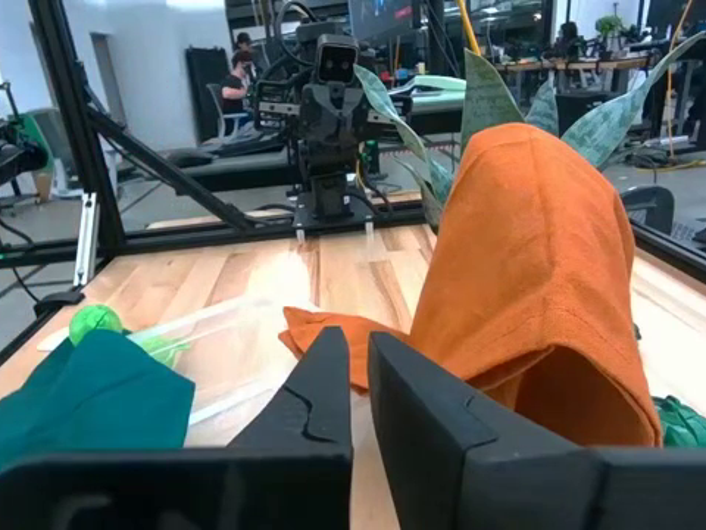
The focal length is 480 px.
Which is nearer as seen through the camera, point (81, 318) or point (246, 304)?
point (81, 318)

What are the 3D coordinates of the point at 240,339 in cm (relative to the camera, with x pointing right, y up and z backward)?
(-11.7, -7.7, -48.2)

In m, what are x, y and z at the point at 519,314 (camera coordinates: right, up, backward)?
(0.061, -0.018, -0.181)

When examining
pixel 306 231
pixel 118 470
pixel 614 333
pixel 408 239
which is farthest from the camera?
pixel 306 231

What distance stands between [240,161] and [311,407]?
1120 mm

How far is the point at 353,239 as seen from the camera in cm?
73.2

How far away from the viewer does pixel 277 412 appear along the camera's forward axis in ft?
0.218

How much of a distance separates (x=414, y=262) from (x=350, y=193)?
0.209m

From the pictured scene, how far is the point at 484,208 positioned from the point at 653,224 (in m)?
0.591

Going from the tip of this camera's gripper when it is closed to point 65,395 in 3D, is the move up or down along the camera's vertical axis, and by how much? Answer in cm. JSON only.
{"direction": "down", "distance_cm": 6.7}

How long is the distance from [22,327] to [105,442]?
0.423 metres

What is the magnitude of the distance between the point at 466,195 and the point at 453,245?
2.5 centimetres

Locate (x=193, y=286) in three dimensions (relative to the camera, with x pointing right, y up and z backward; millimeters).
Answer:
(-214, -28, -618)

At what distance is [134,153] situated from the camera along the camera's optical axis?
27.71 inches

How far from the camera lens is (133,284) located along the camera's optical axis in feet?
2.108

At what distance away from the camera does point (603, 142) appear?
0.293m

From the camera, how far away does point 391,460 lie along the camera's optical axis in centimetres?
8.3

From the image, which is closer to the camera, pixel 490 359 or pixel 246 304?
pixel 490 359

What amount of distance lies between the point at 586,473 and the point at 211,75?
516.5 centimetres

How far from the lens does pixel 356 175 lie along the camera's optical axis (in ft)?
2.493

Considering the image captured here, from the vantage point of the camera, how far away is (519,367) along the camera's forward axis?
169 mm

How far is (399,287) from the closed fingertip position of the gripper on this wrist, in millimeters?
455

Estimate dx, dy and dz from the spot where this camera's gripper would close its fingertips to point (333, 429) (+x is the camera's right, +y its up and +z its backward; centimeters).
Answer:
(-0.3, -0.2, 4.7)

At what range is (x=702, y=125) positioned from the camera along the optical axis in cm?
388.2

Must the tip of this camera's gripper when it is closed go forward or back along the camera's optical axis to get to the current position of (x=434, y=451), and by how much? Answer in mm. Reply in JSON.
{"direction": "back", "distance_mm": 44}

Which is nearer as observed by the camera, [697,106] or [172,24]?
[697,106]

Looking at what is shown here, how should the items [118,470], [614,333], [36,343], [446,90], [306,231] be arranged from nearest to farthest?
[118,470] < [614,333] < [36,343] < [306,231] < [446,90]
